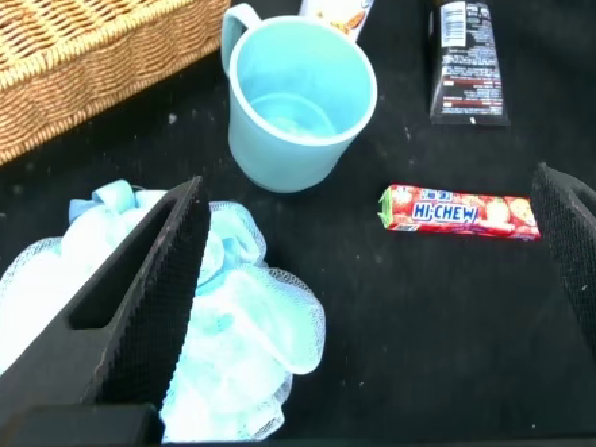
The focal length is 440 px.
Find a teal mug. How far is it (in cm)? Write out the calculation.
Position in the image: (299, 70)
Edges: (299, 16), (299, 189)
Size in pixels = 189 - 16 = 173 px
True size ~ 10.3 cm
Distance from the camera = focal length * true size / size in pixels = 440 * 10.3 / 173 = 26.2 cm
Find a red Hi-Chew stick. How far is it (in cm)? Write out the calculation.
Position in the image: (419, 209)
Edges: (458, 233), (461, 193)
Size in pixels = sqrt((461 - 458)**2 + (233 - 193)**2) = 40 px
True size ~ 2.9 cm
Distance from the camera = focal length * true size / size in pixels = 440 * 2.9 / 40 = 31.9 cm
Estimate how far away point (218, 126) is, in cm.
30.7
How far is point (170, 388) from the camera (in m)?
0.171
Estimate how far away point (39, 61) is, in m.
0.222
